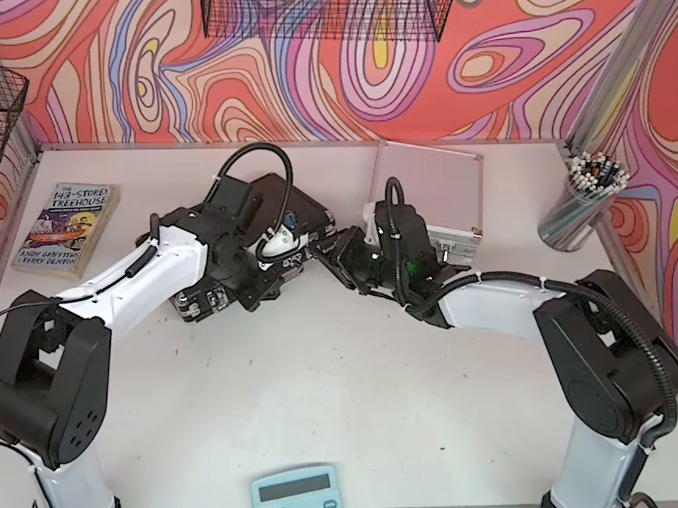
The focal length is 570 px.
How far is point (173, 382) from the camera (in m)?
0.912
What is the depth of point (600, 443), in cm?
54.8
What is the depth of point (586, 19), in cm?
104.1
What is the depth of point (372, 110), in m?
1.197
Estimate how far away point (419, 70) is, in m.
1.133
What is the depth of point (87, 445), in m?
0.506
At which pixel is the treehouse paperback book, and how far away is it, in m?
(70, 225), 1.054 m
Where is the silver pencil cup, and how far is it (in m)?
(594, 180), 0.928 m
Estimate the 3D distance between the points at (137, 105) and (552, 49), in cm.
82.7
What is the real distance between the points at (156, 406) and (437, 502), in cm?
43.0
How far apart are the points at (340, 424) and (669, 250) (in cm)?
64.2
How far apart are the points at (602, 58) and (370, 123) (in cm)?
45.9
